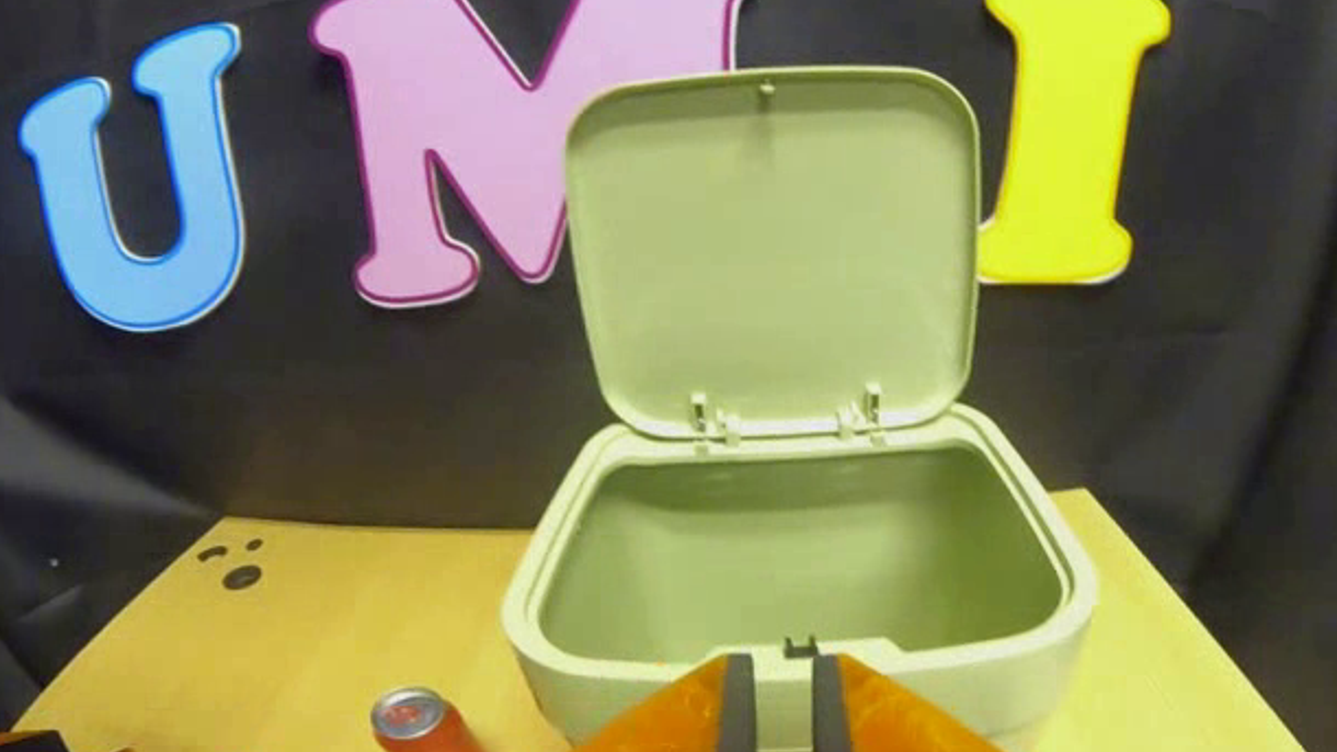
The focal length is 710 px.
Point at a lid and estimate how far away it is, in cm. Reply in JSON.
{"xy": [770, 191], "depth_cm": 30.6}
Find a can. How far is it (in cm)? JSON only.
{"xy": [430, 744], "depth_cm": 34.0}
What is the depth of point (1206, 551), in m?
0.70
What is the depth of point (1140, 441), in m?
0.64
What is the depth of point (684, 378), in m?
0.34
